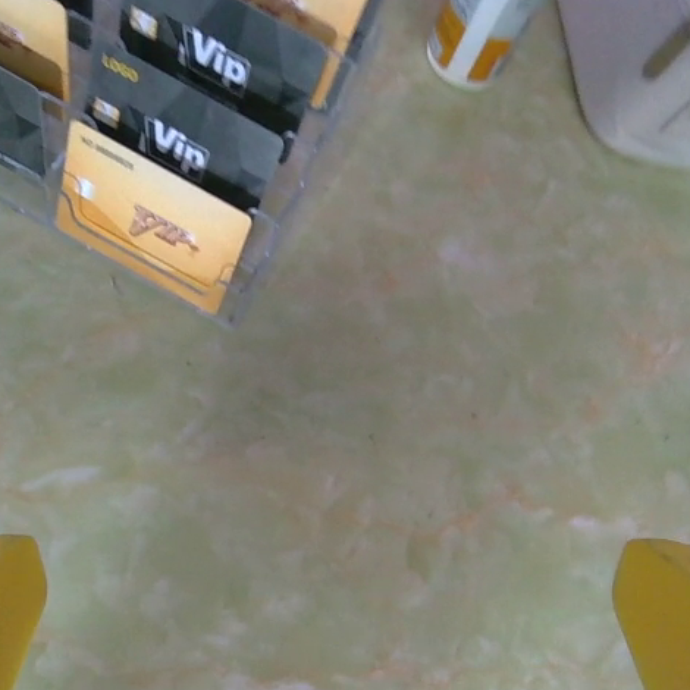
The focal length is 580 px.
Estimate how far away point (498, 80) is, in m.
0.362
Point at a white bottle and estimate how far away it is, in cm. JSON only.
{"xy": [476, 31], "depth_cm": 31.7}
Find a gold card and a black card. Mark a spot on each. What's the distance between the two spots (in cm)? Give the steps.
Gold card: at (131, 210), depth ~ 25.0 cm
Black card: at (160, 116), depth ~ 23.5 cm
Gap in the image plane ~ 3.9 cm
Depth gap = 25.0 - 23.5 = 1.5 cm
Straight-line distance = sqrt(gap in the image plane**2 + depth gap**2) = sqrt(3.9**2 + 1.5**2) = 4.2 cm
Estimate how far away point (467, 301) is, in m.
0.301
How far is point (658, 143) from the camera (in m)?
0.342
